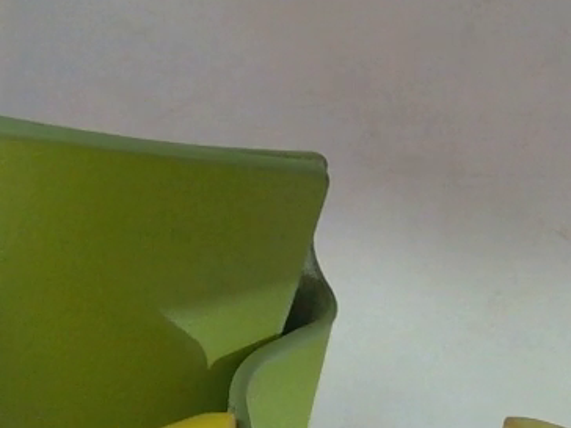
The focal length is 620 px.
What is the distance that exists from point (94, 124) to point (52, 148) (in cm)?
29.6

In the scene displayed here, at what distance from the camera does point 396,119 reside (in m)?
0.232

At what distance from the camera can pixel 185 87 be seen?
309mm

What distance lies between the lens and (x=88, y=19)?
1.199 ft

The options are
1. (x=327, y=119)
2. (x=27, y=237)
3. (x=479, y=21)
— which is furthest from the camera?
(x=327, y=119)

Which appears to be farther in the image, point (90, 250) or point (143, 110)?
point (143, 110)

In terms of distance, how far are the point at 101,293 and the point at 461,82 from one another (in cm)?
16.7

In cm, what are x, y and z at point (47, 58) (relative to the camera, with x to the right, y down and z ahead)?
(-14.1, -9.3, 39.1)

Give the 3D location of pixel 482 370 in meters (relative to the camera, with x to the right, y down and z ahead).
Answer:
(0.068, 0.054, 0.205)

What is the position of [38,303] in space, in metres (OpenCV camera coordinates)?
(-0.031, 0.011, 0.082)

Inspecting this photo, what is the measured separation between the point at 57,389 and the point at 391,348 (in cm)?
16.1

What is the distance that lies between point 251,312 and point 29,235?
0.106ft

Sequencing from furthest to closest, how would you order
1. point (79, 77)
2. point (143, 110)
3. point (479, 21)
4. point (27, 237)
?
point (79, 77)
point (143, 110)
point (479, 21)
point (27, 237)

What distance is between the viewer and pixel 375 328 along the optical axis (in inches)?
9.21

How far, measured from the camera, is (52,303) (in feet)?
0.270

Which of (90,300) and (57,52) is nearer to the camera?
(90,300)

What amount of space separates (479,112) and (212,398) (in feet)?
0.501

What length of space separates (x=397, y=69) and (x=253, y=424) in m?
0.168

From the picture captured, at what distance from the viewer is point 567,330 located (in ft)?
0.613

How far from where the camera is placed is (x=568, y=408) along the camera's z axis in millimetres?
185

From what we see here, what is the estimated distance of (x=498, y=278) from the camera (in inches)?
8.00

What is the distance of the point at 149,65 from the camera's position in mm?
328
